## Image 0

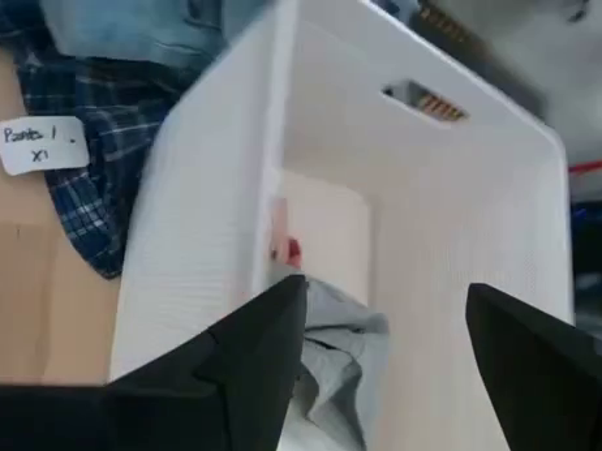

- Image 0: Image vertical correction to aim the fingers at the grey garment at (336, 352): Down.
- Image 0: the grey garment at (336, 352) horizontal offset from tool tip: 19 millimeters left.
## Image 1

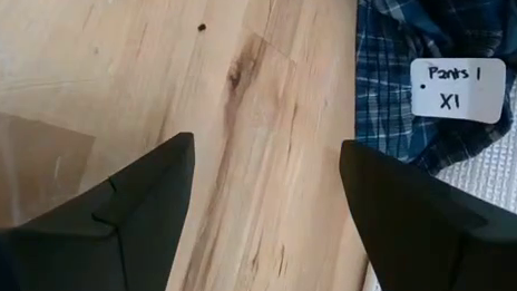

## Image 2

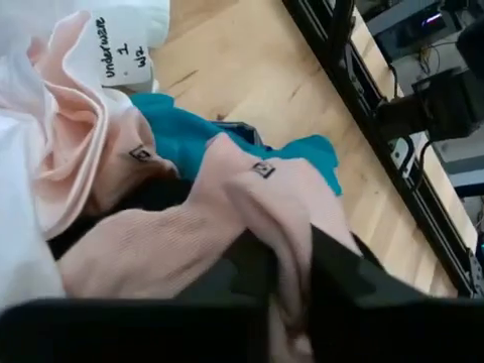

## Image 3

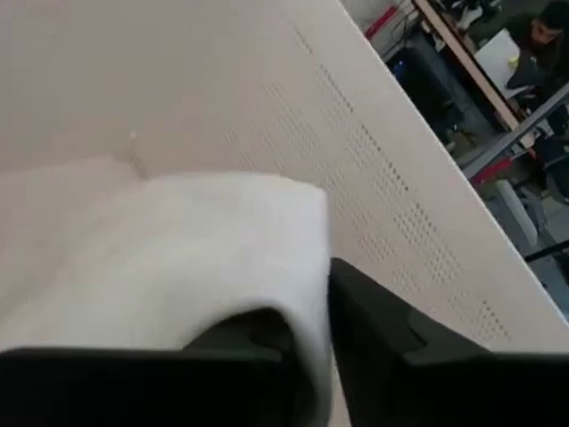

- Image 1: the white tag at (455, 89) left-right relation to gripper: Right.
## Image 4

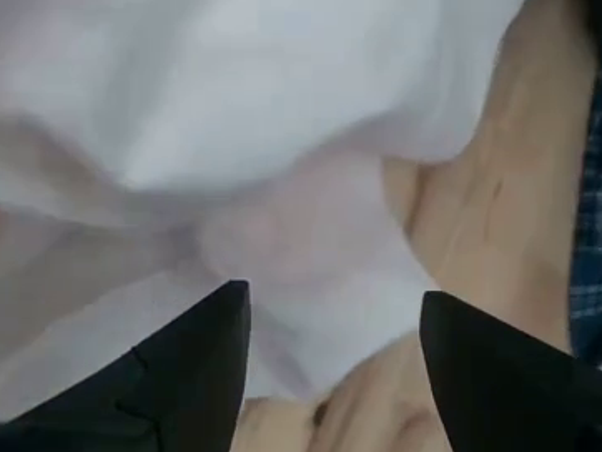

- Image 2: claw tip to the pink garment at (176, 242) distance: 33 millimeters.
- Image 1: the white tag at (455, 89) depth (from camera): 202 millimeters.
